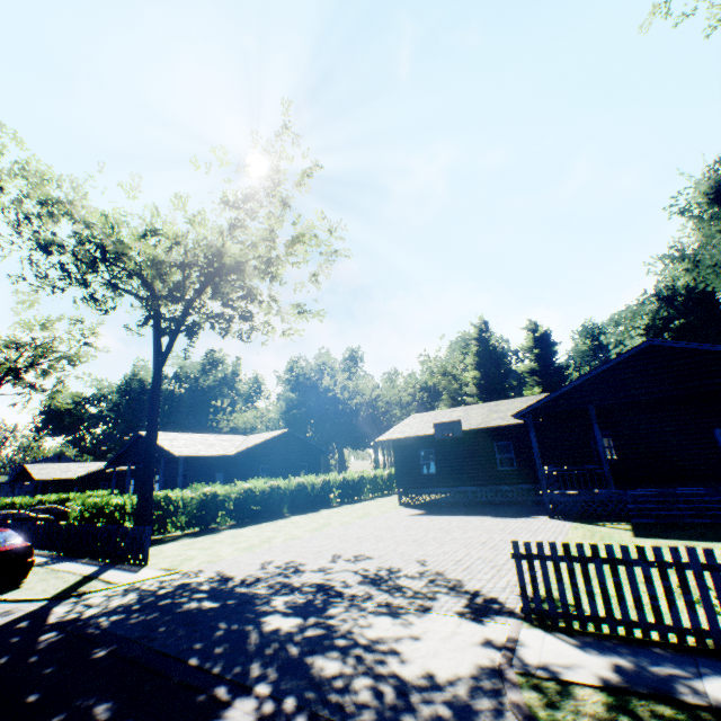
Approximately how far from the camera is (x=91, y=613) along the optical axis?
26.3 feet

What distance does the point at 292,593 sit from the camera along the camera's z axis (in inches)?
332

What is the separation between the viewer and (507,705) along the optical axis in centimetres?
397

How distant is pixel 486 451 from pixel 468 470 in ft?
5.51

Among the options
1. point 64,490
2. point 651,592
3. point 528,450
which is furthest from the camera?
point 64,490

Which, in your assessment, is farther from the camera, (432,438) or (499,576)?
(432,438)

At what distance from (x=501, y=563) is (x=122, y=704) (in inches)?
330

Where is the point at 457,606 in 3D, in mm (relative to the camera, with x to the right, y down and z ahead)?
(1871, 4726, 6922)

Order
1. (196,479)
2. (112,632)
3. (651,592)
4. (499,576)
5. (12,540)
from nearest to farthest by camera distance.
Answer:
(651,592) < (112,632) < (499,576) < (12,540) < (196,479)

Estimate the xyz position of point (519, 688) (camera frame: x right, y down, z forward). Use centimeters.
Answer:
(184, 380, 417)

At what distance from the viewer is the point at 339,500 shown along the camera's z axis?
32625 mm

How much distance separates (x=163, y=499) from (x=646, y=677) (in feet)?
66.9

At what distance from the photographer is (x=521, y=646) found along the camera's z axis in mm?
5121

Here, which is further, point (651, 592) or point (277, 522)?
point (277, 522)

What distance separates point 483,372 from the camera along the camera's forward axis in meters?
56.2

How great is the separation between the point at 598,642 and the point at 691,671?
102 cm

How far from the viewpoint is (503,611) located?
6.56 meters

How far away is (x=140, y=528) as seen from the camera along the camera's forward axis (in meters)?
12.8

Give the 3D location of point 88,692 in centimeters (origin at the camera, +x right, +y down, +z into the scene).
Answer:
(-374, 455, 495)

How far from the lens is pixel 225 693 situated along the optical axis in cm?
465

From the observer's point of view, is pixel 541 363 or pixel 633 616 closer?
pixel 633 616

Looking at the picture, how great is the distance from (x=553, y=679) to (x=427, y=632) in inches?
82.4

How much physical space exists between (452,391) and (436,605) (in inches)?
2917
